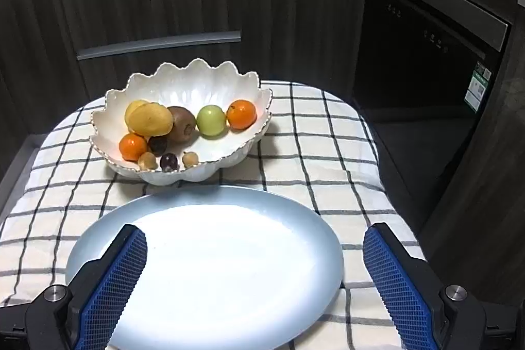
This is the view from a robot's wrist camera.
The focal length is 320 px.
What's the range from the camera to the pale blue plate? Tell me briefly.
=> 13.1 inches or so.
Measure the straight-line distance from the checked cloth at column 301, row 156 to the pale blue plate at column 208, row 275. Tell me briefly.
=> Estimated: 9.1 inches.
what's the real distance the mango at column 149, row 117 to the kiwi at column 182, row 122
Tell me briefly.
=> Roughly 2.1 inches.
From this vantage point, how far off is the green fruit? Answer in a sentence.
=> It's roughly 19.3 inches from the lens.
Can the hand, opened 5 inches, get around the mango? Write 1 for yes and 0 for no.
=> 1
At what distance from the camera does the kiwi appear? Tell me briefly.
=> Somewhere near 18.7 inches.
